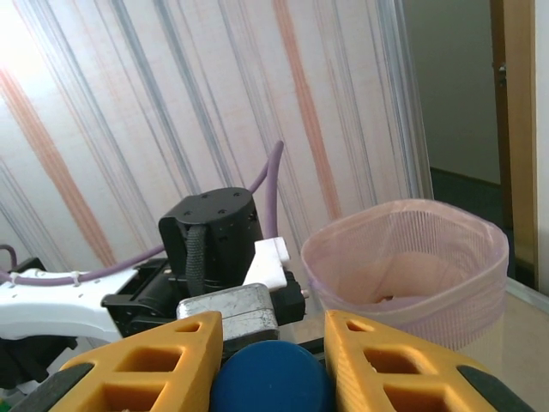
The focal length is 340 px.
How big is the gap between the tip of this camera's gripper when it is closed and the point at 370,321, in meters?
0.026

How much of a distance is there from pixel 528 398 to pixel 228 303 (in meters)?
0.624

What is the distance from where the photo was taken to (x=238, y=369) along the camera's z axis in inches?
3.09

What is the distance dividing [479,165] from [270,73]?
7.765ft

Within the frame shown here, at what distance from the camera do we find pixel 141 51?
634 millimetres

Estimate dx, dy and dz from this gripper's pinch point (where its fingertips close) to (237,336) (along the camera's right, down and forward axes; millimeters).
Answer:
(-15, 20, 44)

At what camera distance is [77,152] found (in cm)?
64.9

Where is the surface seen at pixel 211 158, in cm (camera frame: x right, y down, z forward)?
(-13.1, -9.8, 72.6)

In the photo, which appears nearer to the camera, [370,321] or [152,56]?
[370,321]

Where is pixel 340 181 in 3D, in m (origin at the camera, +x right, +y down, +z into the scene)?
(0.169, -0.055, 0.835)

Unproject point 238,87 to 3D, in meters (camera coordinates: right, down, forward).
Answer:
(-0.072, -0.243, 0.702)

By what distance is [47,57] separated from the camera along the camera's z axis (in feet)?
1.952

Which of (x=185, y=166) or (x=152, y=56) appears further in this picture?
(x=185, y=166)

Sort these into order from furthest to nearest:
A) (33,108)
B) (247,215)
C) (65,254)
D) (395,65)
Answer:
(395,65) > (65,254) > (33,108) > (247,215)

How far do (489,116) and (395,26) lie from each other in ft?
6.348

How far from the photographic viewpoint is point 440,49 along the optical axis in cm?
239.7

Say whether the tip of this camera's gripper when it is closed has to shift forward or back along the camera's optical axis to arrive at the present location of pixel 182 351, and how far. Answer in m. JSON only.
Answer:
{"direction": "back", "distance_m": 0.024}

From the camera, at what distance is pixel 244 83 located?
0.704 m

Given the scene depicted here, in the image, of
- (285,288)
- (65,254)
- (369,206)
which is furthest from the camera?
(369,206)

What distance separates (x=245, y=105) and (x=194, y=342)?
68.9 cm

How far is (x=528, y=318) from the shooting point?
2.135 ft

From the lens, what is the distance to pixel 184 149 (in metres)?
0.705

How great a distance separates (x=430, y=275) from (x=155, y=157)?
0.576 meters

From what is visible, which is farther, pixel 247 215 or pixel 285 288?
pixel 247 215

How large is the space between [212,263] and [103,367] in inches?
6.67

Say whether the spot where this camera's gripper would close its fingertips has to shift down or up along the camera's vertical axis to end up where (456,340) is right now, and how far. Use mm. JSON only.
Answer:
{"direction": "down", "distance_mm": 131}

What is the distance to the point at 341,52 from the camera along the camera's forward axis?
745 mm
